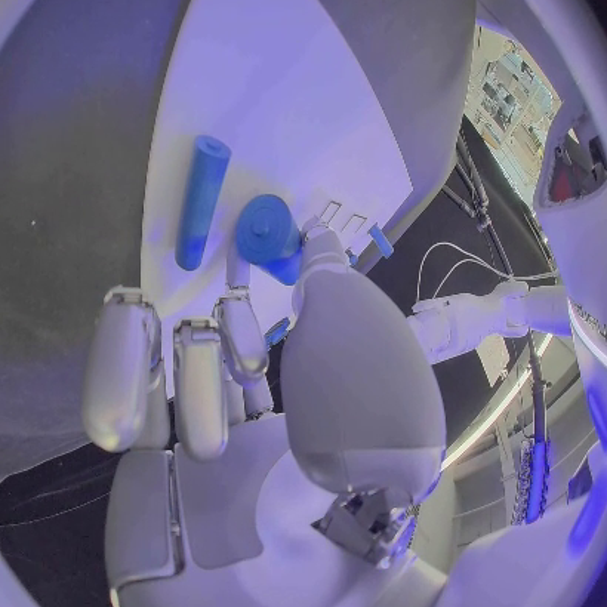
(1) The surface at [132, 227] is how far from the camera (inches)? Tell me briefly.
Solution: Close to 2.5 in.
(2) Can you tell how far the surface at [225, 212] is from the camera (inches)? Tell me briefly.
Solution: Its depth is about 3.7 in.
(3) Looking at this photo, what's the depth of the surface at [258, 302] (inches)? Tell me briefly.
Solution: Estimated at 8.7 in.
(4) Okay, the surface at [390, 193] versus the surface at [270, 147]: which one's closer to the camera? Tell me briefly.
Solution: The surface at [270, 147] is closest.
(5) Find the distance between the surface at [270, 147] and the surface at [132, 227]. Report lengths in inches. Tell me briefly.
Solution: approx 2.7 in
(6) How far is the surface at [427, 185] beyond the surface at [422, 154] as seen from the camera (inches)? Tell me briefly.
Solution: It's 6.4 in deeper.
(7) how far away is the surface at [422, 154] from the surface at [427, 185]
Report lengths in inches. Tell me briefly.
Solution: I'd say 8.2 in.
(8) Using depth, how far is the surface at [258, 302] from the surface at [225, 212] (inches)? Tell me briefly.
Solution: Around 5.2 in.
